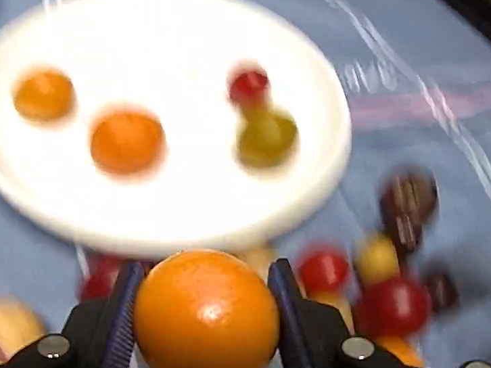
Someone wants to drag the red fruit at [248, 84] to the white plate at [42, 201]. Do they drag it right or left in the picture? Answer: Left.
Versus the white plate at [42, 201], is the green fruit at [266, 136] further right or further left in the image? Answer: Right.
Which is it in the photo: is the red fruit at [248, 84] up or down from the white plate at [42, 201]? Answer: Up.
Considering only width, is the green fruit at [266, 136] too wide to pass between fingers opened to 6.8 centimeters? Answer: Nope.
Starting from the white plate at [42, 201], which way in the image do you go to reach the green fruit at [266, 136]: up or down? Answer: Up.
